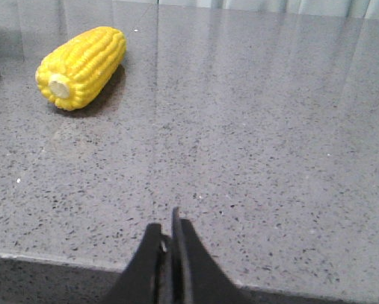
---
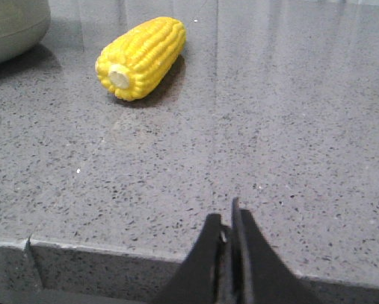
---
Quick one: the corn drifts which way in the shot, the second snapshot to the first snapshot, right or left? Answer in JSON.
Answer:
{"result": "left"}
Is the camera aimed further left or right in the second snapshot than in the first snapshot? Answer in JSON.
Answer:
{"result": "left"}
